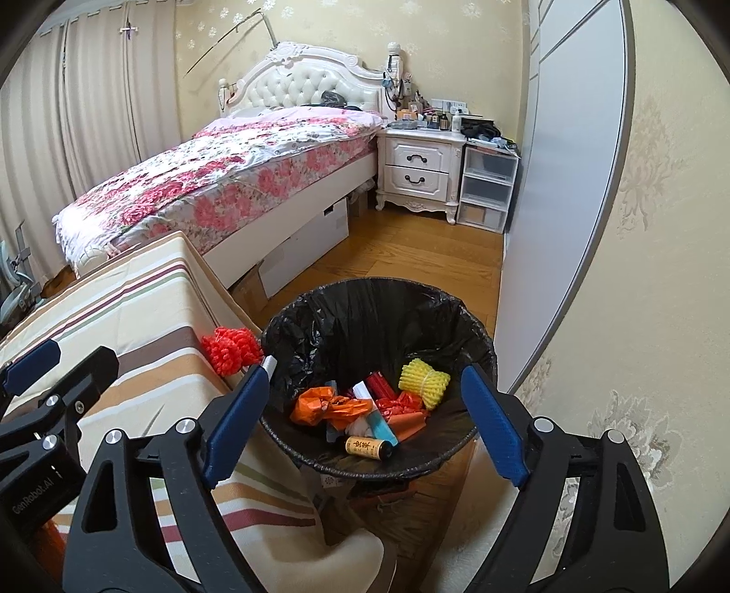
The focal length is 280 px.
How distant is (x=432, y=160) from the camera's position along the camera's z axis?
146.6 cm

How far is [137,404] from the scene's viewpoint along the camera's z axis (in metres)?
0.161

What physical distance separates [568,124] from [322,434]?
0.713 meters

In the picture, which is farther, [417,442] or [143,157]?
[143,157]

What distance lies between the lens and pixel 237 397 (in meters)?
0.082

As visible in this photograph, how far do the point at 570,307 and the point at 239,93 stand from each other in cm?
294.5

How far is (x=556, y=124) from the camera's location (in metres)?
0.497

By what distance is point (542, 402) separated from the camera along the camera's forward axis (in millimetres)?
313

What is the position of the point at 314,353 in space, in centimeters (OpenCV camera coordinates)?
(-6.5, 7.3, 33.8)

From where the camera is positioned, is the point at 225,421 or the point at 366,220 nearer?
the point at 225,421

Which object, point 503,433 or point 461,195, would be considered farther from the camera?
point 461,195

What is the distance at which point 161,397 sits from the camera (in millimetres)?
170

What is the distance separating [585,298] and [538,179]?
2.100 feet

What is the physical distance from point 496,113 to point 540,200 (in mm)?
1265

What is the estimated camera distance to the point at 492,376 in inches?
10.20

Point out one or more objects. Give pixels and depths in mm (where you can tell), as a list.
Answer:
- small gold can (367, 447): 268 mm
- black liner (365, 297): 388 mm
- orange-red net ball (230, 349)
- striped cushion (136, 310): 243 mm
- yellow foam net (424, 376)

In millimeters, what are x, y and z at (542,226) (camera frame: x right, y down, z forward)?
(445, -172, 594)

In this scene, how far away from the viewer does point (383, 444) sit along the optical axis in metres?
0.266
